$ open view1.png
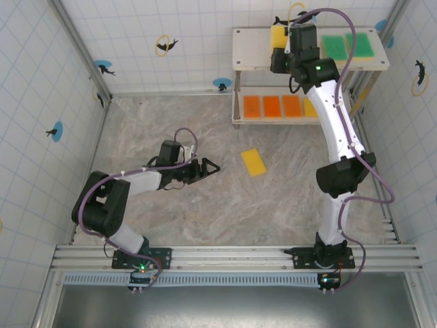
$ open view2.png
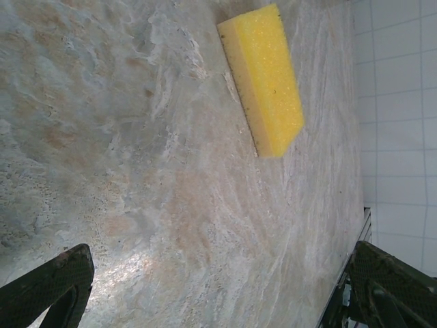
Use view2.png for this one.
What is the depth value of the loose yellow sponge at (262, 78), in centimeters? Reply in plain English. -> Approximately 20.5 cm.
